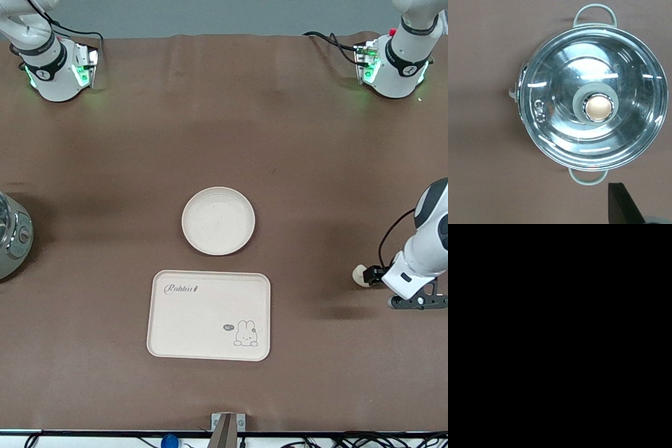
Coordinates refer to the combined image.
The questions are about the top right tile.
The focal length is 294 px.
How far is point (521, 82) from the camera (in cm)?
49.4
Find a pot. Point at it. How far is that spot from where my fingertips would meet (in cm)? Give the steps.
Where the fingertips would meet: at (521, 188), depth: about 16.4 cm
Pot: at (595, 98), depth: about 42.0 cm
Ahead = object depth - fingertip depth = 42.0 - 16.4 = 25.6 cm
Right of the fingertips: about 8.8 cm
Down from the fingertips: about -3.6 cm
Total distance = sqrt(ahead^2 + right^2 + down^2) = sqrt(25.6^2 + 8.8^2 + (-3.6)^2) = 27.3 cm
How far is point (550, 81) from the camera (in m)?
0.554
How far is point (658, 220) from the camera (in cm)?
63.5
